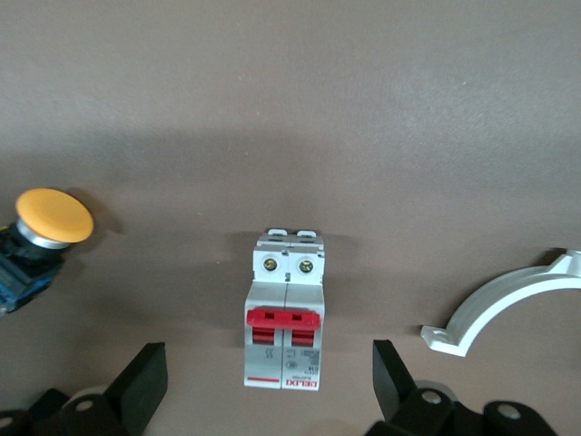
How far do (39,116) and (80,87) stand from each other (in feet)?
0.103

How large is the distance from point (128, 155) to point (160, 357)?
122 millimetres

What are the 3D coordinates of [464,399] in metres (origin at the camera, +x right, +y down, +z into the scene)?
(0.116, 0.121, 0.234)

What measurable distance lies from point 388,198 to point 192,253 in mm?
124

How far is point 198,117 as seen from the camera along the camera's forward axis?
0.660 ft

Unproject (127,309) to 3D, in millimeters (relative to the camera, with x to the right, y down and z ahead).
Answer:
(-109, 59, 230)

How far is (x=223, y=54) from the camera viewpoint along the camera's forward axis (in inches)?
7.59

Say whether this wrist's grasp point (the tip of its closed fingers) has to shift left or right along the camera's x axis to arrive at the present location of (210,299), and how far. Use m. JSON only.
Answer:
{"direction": "left", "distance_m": 0.042}

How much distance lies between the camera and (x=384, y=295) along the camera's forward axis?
220 mm

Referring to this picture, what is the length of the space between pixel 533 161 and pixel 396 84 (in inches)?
3.55

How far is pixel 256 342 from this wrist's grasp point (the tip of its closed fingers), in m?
0.010

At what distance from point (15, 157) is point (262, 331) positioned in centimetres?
18.6

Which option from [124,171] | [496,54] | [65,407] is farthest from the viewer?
[124,171]

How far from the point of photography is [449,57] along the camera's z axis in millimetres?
188

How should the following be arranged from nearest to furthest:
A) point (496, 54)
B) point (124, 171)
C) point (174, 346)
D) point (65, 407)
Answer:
point (65, 407) → point (496, 54) → point (124, 171) → point (174, 346)

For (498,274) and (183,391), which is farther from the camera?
(183,391)

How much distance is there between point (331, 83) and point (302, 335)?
0.134 meters

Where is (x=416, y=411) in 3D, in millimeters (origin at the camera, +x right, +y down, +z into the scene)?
(35, 54, 98)

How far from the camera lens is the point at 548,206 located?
0.203 m

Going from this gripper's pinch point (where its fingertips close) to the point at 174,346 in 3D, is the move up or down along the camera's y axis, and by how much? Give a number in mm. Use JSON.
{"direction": "down", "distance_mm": 26}

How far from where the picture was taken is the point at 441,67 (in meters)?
0.189

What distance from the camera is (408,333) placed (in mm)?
225

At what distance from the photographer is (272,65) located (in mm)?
193

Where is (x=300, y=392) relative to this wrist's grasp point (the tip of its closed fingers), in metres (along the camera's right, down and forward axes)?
(0.016, 0.059, 0.075)

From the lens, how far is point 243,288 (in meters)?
0.223

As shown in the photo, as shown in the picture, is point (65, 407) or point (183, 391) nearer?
point (65, 407)
